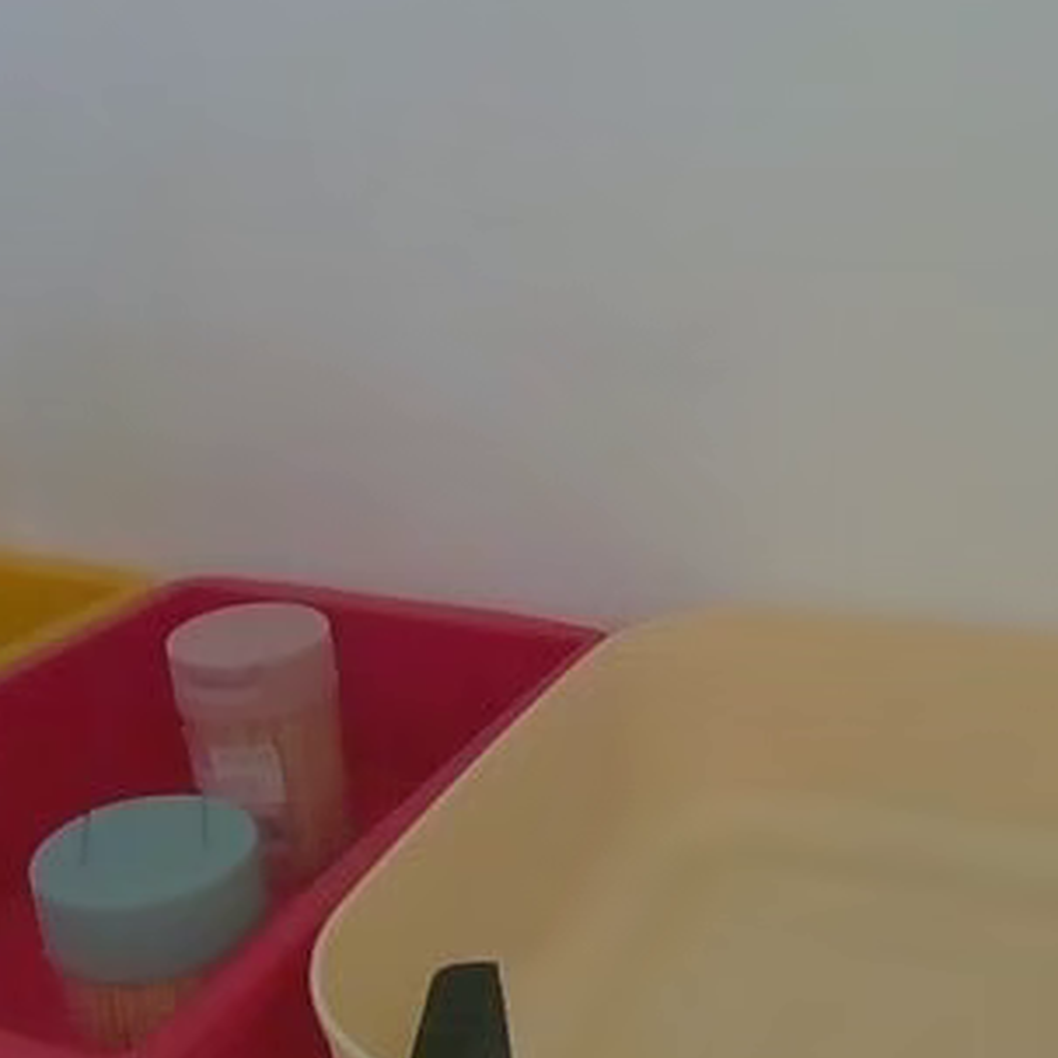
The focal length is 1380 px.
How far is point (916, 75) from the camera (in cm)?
39.2
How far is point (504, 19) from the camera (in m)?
0.42
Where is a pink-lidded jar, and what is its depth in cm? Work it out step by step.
Location: (256, 665)
Opposite edges: (244, 605), (284, 885)
Apparent size = √((284 − 244)² + (885 − 605)²) = 283 px
Physical size ≈ 9.0 cm
Distance = focal length × physical size / apparent size = 1380 × 9.0 / 283 = 43.9 cm
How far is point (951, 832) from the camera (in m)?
0.46
